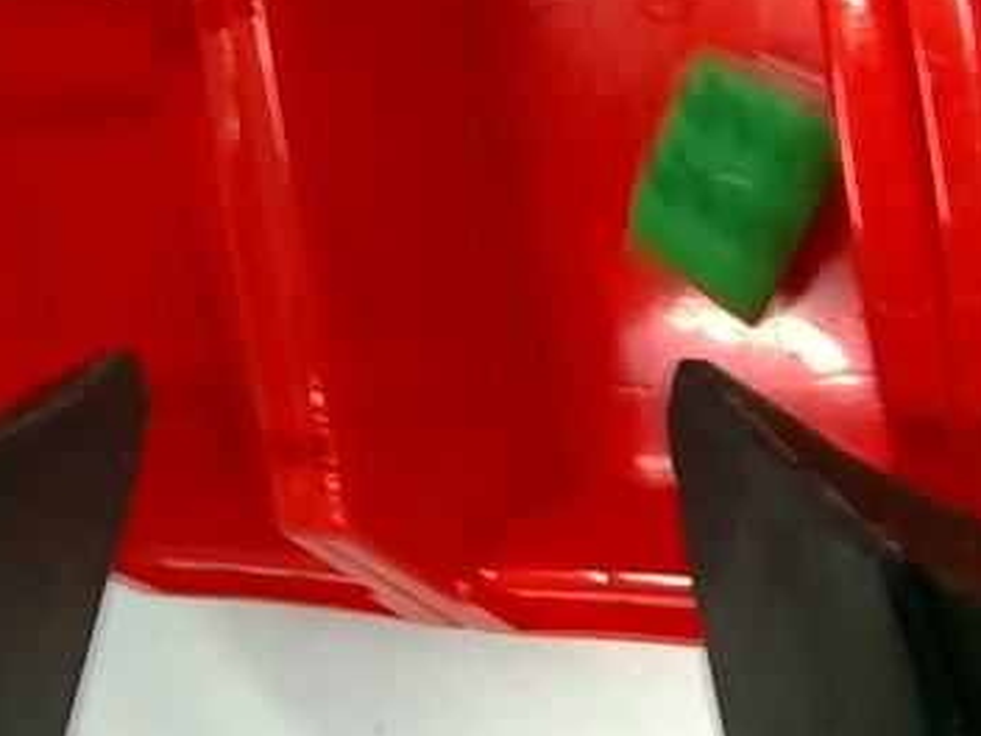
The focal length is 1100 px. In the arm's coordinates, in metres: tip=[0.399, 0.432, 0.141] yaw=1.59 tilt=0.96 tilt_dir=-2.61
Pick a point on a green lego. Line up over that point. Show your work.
Green lego: pixel (737, 179)
Where the gripper would land: (717, 297)
Error right in the picture ≈ 0.011 m
Error up in the picture ≈ 0.026 m
Picture right, in the arm's axes = (cos(yaw), sin(yaw)) = (cos(1.59), sin(1.59)) = (-0.019, 1.000)
Picture up, in the arm's axes = (-sin(yaw), cos(yaw)) = (-1.000, -0.019)
Move = error right × picture right + error up × picture up = 0.011 × (-0.019, 1.000) + 0.026 × (-1.000, -0.019) = (-0.026, 0.011) m
Goal = tip + move = (0.399, 0.432) + (-0.026, 0.011) = (0.373, 0.443) m
Distance to move = √((-0.026)² + 0.011²) = 0.028 m
Lined up to begin with (within 0.02 m)? 0.028 ≥ 0.02, so no
